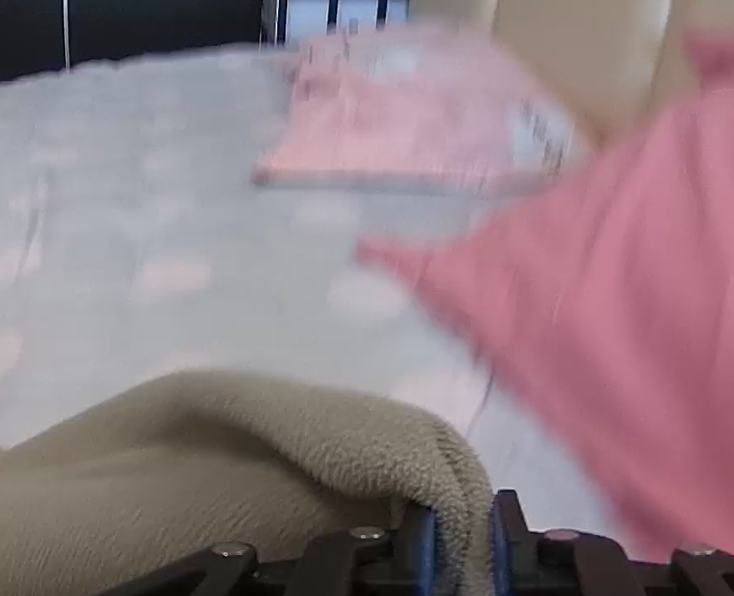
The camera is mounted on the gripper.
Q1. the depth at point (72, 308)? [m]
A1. 0.502 m

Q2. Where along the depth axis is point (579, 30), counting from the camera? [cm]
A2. 81.3 cm

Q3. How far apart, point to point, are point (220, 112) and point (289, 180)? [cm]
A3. 31.4 cm

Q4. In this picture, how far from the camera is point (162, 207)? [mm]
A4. 664 mm

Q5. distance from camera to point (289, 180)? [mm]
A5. 726 mm

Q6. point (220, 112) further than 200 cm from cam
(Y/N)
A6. N

